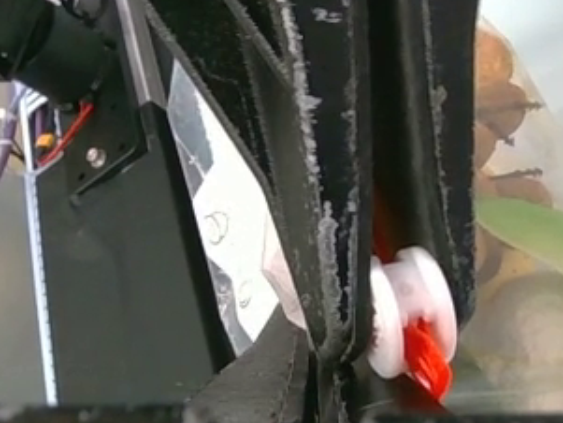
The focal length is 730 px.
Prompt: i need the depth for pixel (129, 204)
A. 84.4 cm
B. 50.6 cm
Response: B

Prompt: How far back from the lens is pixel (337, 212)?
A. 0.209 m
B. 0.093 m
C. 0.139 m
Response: B

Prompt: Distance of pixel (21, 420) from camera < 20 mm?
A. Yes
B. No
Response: B

